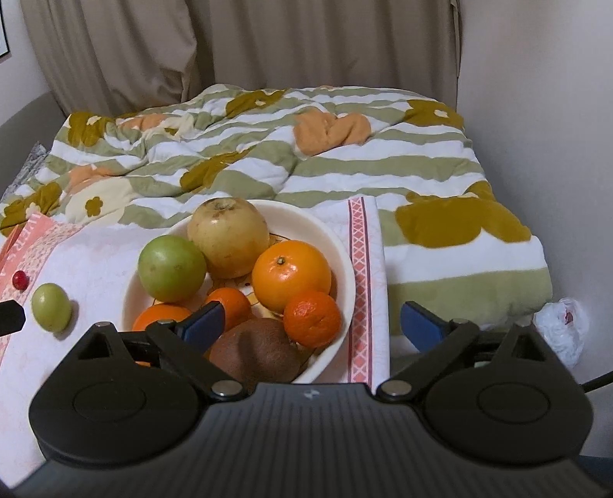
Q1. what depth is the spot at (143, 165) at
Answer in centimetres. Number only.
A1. 83.4

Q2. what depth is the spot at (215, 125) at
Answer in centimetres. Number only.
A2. 93.5

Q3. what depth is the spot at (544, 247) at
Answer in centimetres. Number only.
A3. 53.7

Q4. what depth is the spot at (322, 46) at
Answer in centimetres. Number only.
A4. 100.8

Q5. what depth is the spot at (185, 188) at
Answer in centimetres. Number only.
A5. 68.1

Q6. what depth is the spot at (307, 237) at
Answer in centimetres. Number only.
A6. 25.6

